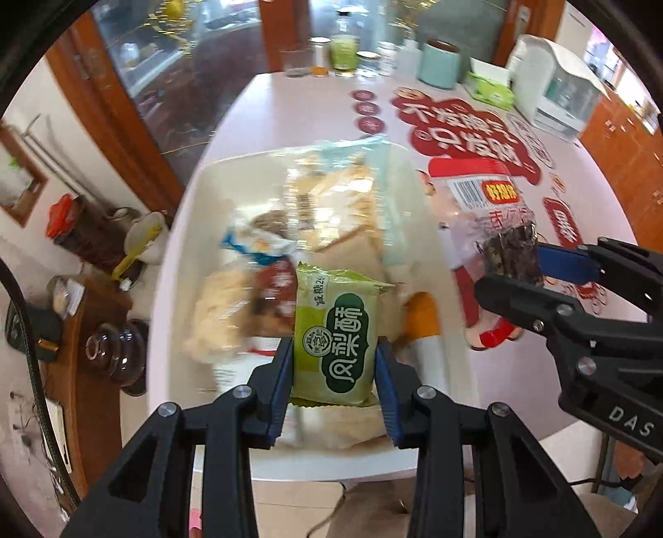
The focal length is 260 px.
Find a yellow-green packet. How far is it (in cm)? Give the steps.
Position in the image: (337, 303)
Edges: (326, 402), (345, 270)
Apparent size = sqrt((345 - 326)**2 + (402 - 270)**2) = 133 px
True size ~ 6.4 cm
Depth = focal length * true size / apparent size = 260 * 6.4 / 133 = 12.5 cm
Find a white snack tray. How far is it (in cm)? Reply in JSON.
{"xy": [226, 186], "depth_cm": 29.3}
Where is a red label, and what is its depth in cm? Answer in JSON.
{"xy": [498, 191], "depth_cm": 9.8}
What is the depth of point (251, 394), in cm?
7.6
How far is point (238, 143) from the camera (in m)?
0.41
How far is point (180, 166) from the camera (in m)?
0.94
